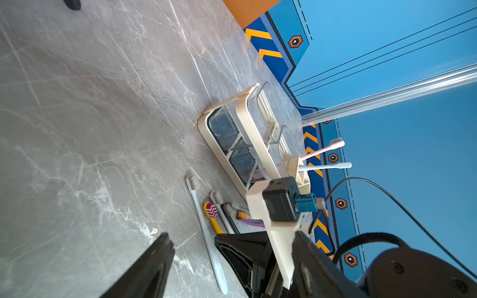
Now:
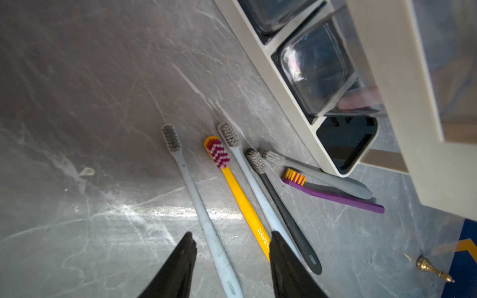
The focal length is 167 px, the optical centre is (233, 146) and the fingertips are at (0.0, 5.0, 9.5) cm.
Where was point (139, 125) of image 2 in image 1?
[177, 199]
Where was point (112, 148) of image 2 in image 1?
[166, 215]
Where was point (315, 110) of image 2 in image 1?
[246, 180]
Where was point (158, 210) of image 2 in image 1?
[186, 252]
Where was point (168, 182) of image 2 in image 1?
[189, 230]
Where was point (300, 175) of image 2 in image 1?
[245, 214]
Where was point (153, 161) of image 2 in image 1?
[183, 219]
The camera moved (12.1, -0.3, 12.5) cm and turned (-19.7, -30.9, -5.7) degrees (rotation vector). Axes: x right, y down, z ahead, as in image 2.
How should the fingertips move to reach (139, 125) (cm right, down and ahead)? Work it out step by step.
In image 1: (177, 199)
Lens distortion: small
Corrected for the turn = (177, 199) rotated by (19.7, 30.9, 5.7) degrees = (269, 137)
Parallax in x = 269 - 139 = 130 px
Pixels from centre = 269 - 233 = 36 px
Depth = (focal length * move right - pixels from centre * move ahead) / parallax = (167 * 12.1 - 36 * 12.5) / 130 = (2020.7 - 450) / 130 = 1570.7 / 130 = 12.1 cm
Right of the camera = (x - centre x) * depth / focal length = (139 - 233) * 12.1 / 167 = -6.8 cm
Down from the camera = (y - centre y) * depth / focal length = (125 - 146) * 12.1 / 167 = -1.5 cm
From the fingertips = (right, down, depth) - fingertips = (-6.8, -1.5, 12.1) - (0.0, 5.0, 9.5) = (-6.8, -6.5, 2.6) cm
If I closed now, would that point be between the fingertips? no
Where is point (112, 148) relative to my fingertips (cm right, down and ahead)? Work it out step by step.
In image 1: (166, 215)
Lens distortion: small
Corrected for the turn = (166, 215) rotated by (19.7, 30.9, 5.7) degrees = (259, 149)
Parallax in x = 259 - 112 = 147 px
Pixels from centre = 259 - 233 = 26 px
Depth = (focal length * move right - pixels from centre * move ahead) / parallax = (167 * 12.1 - 26 * 12.5) / 147 = (2020.7 - 325) / 147 = 1695.7 / 147 = 11.5 cm
Right of the camera = (x - centre x) * depth / focal length = (112 - 233) * 11.5 / 167 = -8.3 cm
Down from the camera = (y - centre y) * depth / focal length = (148 - 146) * 11.5 / 167 = 0.1 cm
From the fingertips = (right, down, depth) - fingertips = (-8.3, 0.1, 11.5) - (0.0, 5.0, 9.5) = (-8.3, -4.9, 2.0) cm
If I closed now, would that point be between the fingertips? no
